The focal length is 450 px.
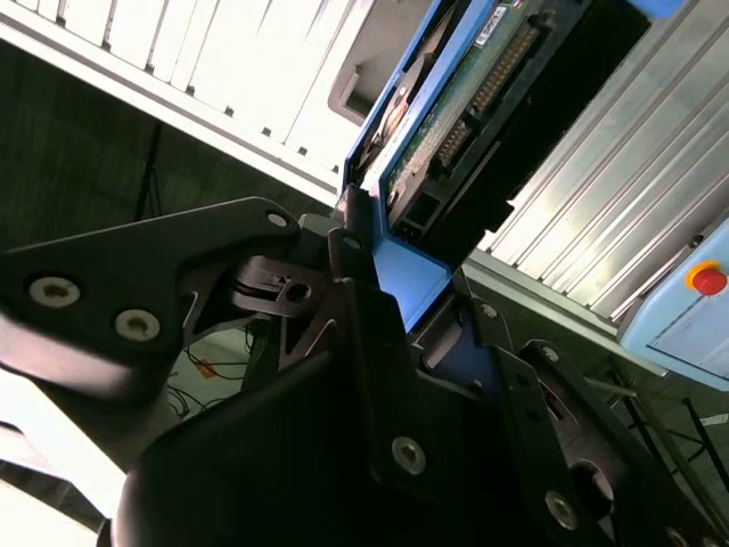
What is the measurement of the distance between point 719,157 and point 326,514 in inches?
22.30

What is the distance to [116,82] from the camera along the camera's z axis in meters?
0.422

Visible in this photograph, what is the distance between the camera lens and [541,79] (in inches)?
4.18

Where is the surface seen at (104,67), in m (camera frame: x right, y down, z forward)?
(-0.242, -0.190, 0.416)

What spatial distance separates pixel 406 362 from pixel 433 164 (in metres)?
0.061

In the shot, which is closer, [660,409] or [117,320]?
[117,320]

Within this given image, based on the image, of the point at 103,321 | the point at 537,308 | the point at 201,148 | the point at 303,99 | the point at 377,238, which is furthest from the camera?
the point at 201,148

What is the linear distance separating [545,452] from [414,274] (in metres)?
0.064

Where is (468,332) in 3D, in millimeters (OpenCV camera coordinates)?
(28, 16, 120)

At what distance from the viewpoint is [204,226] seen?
0.096 m

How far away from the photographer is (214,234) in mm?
95

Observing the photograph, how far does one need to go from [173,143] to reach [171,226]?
1.302 metres

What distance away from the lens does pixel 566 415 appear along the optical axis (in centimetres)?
11.1

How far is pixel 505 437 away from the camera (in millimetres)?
83

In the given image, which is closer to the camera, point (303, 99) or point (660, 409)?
point (303, 99)

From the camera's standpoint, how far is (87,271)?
7.3 cm

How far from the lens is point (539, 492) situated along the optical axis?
0.074m

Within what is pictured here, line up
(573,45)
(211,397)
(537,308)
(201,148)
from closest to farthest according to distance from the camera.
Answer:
(573,45), (537,308), (201,148), (211,397)

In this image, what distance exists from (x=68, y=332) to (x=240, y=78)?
413 millimetres

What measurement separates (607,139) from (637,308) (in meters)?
0.207

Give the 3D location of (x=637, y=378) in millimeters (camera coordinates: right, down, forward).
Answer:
(1001, 394, 1631)

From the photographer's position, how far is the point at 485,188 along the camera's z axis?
0.122 metres

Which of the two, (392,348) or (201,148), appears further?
(201,148)
